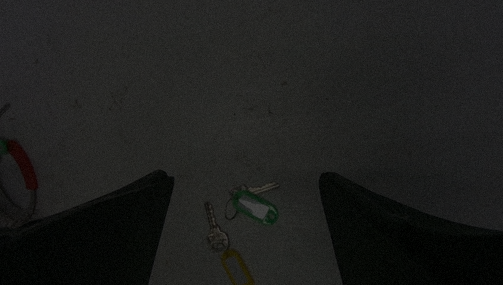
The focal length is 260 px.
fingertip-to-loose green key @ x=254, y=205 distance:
5 inches
